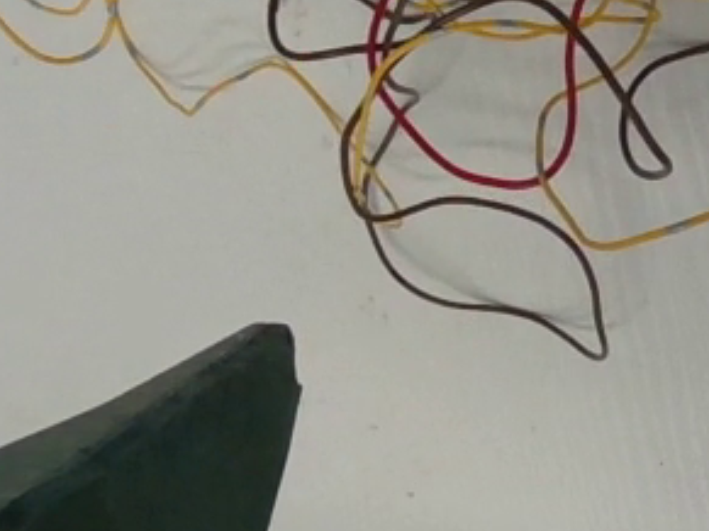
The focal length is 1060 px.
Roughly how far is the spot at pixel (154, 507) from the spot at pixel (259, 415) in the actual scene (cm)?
3.1 cm
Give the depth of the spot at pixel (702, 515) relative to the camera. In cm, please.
31.4 cm
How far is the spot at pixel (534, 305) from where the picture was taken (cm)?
30.6 cm
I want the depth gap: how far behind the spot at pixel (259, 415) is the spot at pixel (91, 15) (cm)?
19.6 cm
